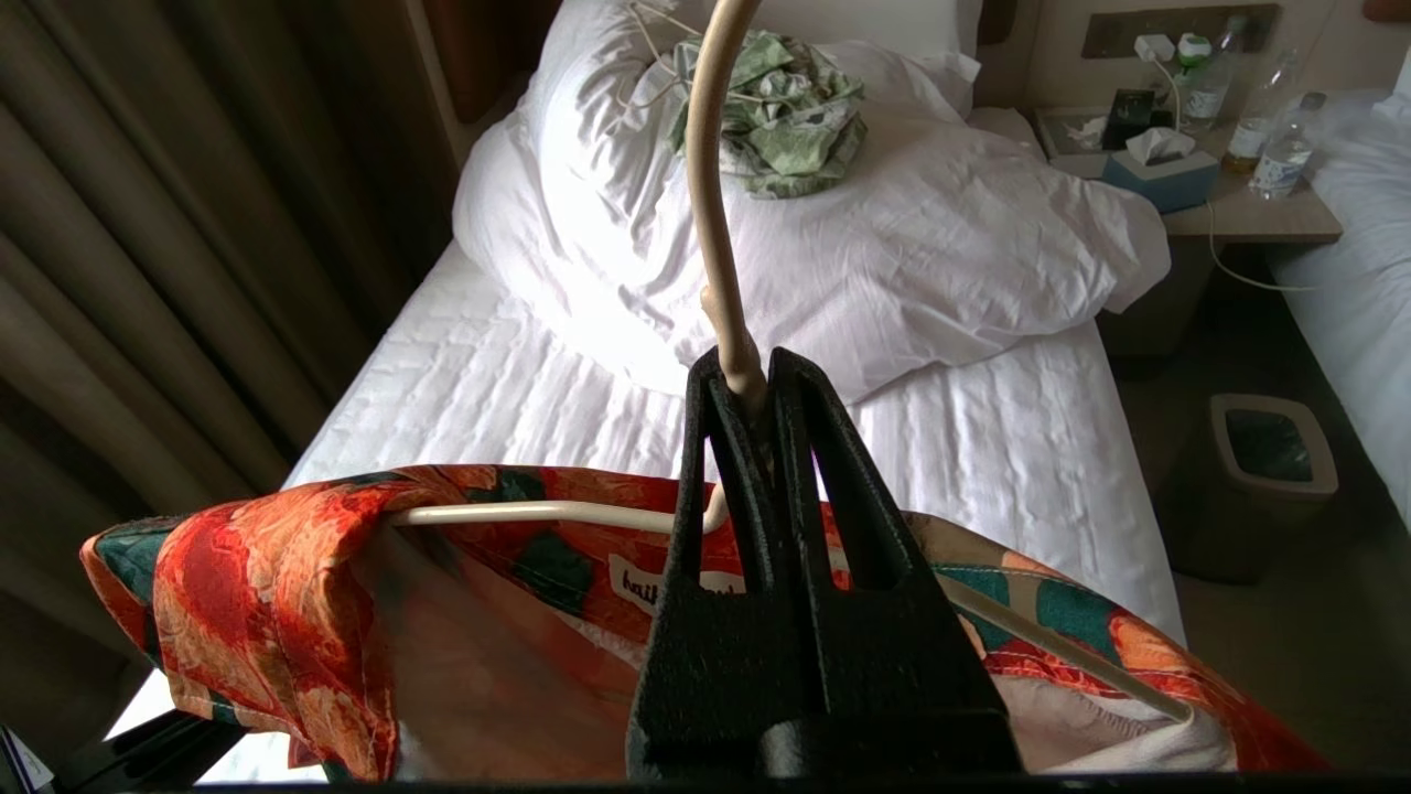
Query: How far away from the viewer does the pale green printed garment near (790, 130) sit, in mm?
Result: It's about 883 millimeters away.
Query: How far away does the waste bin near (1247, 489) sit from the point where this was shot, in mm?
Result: Estimated at 1167 millimeters.
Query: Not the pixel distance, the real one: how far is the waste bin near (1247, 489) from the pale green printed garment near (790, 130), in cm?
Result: Estimated: 97.7 centimeters.
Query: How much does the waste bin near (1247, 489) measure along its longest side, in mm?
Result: It measures roughly 366 millimeters.
